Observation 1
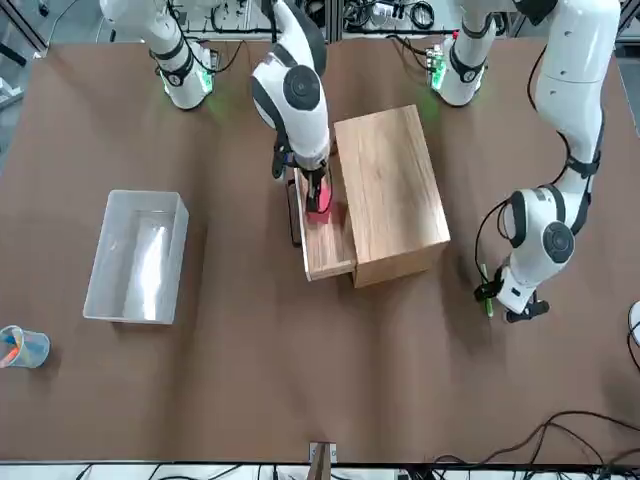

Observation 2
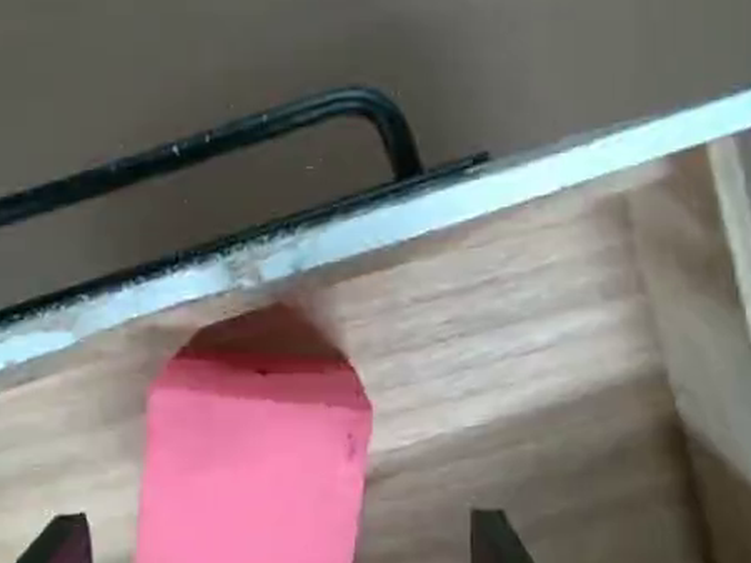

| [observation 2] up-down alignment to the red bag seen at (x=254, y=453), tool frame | up 0.9 centimeters |
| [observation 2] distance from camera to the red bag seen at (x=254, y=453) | 17.0 centimeters |
